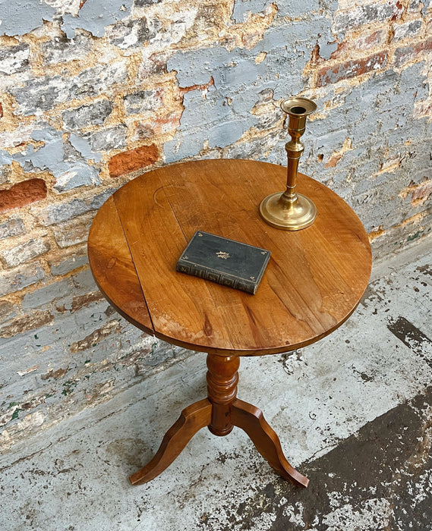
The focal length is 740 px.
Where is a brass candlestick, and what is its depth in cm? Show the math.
Pixel: (290, 200)
Opposite edges: (285, 229), (299, 97)
Span in the image = sqrt((299 - 285)**2 + (229 - 97)**2) = 133 px
Real span ~ 24.9 cm
Distance = focal length * real span / span in the image = 740 * 24.9 / 133 = 138.5 cm
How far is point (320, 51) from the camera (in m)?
1.609
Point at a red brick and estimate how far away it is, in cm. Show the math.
Pixel: (351, 69)
Opposite edges: (317, 80), (386, 58)
Span in the image = sqrt((386 - 317)**2 + (80 - 58)**2) = 72 px
Real span ~ 16.7 cm
Distance = focal length * real span / span in the image = 740 * 16.7 / 72 = 171.6 cm
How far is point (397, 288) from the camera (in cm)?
213.6
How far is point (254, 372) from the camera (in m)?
1.896
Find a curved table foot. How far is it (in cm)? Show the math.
Pixel: (265, 440)
Opposite edges: (234, 400), (301, 486)
Span in the image = sqrt((301 - 234)**2 + (486 - 400)**2) = 109 px
Real span ~ 23.7 cm
Distance = focal length * real span / span in the image = 740 * 23.7 / 109 = 160.9 cm
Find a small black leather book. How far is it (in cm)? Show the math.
Pixel: (224, 261)
Opposite edges: (183, 252), (263, 270)
Span in the image = sqrt((263 - 183)**2 + (270 - 252)**2) = 82 px
Real span ~ 14.4 cm
Distance = focal length * real span / span in the image = 740 * 14.4 / 82 = 130.0 cm
